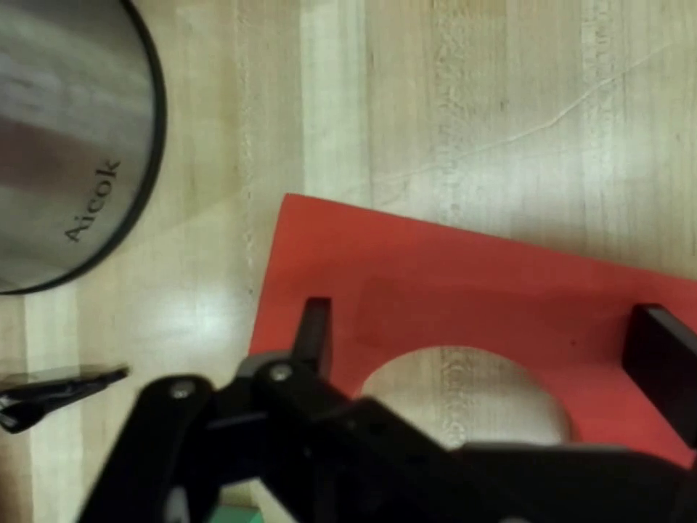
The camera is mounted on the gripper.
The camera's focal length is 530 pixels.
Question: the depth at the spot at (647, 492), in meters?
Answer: Its depth is about 0.082 meters.

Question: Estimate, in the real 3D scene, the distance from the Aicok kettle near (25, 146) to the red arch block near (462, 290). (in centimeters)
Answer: My estimate is 14.6 centimeters.

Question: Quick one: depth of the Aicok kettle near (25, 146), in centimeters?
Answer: It's about 17.5 centimeters away.

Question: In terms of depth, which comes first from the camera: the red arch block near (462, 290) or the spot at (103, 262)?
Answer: The red arch block near (462, 290) is nearer.

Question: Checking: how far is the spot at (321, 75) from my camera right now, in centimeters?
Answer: About 21.2 centimeters from the camera.

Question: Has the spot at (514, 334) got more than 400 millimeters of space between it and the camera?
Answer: No.

